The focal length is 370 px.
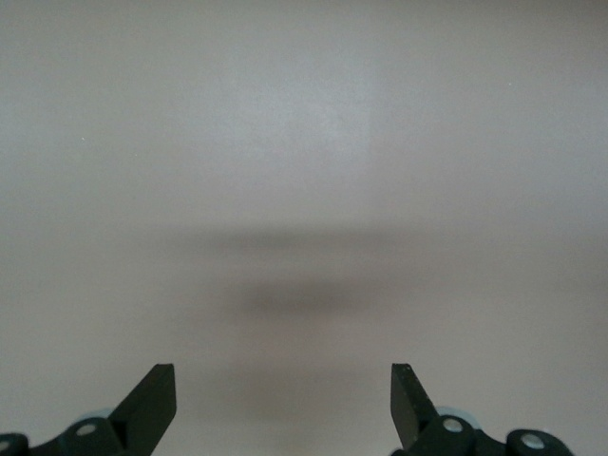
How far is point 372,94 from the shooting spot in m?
0.473

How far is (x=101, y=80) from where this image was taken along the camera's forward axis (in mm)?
467

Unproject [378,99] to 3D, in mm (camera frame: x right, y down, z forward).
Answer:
(93, -172, 475)

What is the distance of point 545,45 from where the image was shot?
0.465 metres

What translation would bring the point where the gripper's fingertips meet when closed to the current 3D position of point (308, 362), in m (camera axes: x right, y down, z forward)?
(0.012, 0.128, 0.373)

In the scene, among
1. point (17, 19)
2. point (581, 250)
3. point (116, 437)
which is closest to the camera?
point (116, 437)

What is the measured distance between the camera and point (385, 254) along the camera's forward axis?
51.0cm

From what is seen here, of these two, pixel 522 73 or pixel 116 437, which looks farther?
pixel 522 73

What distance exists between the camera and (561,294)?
20.62 inches

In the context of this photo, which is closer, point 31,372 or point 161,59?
point 161,59

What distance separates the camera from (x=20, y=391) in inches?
21.22

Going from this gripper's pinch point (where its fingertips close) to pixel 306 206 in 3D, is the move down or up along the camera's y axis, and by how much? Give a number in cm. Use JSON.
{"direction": "up", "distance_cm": 9.7}

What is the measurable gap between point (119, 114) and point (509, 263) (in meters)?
0.566

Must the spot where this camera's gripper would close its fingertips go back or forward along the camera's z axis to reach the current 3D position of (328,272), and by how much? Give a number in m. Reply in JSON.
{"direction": "forward", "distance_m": 0.350}

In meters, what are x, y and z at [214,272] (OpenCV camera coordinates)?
(-0.129, 0.056, 0.512)

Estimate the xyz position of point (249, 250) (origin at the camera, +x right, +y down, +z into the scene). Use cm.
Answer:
(-7.9, 2.5, 50.7)

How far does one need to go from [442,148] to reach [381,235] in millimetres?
140

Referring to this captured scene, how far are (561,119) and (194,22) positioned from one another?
491 millimetres

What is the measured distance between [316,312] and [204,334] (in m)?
0.164

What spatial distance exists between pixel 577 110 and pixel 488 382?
1.308ft

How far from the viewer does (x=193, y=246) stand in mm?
505

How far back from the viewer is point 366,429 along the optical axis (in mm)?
557

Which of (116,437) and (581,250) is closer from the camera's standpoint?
(116,437)

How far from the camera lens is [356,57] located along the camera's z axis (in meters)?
0.465

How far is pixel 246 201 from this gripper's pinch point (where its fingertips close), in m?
0.354

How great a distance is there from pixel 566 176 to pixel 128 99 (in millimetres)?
590

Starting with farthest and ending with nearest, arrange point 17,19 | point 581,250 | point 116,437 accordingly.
1. point 581,250
2. point 17,19
3. point 116,437
